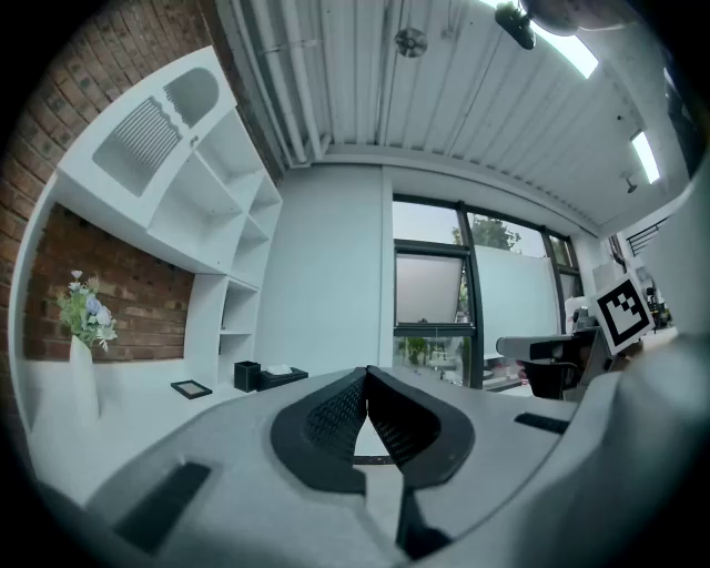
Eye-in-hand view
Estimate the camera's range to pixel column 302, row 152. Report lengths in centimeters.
Close to 122.5 cm.
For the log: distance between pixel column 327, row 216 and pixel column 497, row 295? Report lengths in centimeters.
~194.6 cm
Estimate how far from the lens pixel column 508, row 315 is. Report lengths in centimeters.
Its depth is about 147.8 cm.
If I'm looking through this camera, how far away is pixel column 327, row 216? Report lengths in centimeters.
Pixel column 327, row 216 sits about 140.5 cm away.
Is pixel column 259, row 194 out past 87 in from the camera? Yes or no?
no
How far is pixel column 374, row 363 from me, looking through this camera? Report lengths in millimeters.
Estimated at 1112 mm.
